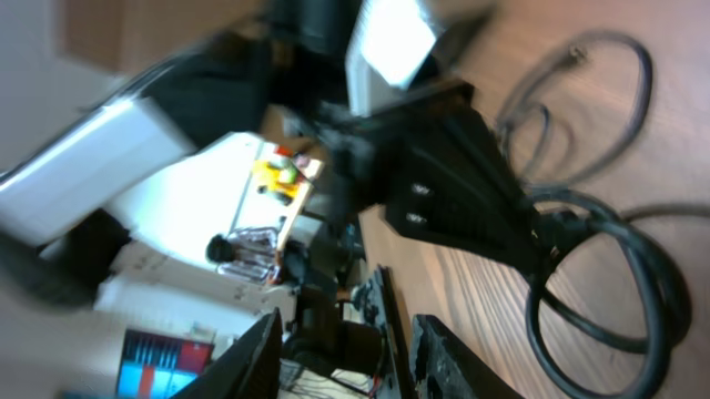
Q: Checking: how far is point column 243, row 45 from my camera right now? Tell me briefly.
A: Somewhere near 0.221 m.
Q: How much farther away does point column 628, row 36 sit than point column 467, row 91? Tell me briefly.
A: Just about 0.108 m.
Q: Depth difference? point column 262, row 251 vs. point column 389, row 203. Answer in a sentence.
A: Point column 262, row 251 is 2.323 m farther back.
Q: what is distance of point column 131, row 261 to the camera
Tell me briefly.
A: 0.364 m.
